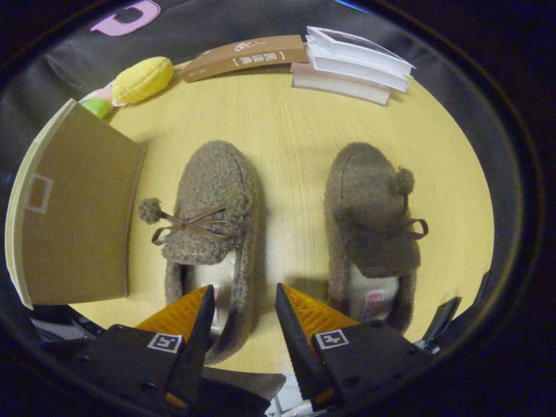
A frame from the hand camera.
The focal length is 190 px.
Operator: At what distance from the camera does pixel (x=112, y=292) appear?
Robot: roughly 159 mm
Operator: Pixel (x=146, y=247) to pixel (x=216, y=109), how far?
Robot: roughly 271 mm
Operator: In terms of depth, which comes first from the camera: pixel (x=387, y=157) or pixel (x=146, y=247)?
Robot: pixel (x=146, y=247)
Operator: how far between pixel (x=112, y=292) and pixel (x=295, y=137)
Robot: roughly 355 mm
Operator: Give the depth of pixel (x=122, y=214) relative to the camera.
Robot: roughly 206 mm
